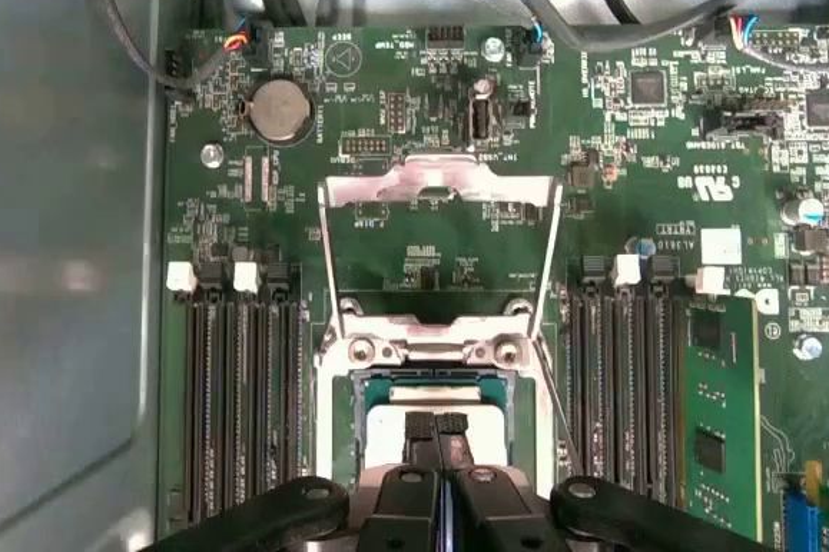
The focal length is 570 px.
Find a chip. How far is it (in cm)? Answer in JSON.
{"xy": [709, 445], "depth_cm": 16.3}
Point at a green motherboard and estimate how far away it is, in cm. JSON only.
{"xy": [702, 301], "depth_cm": 16.8}
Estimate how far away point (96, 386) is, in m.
0.155
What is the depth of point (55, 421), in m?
0.137
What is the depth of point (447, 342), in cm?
17.6
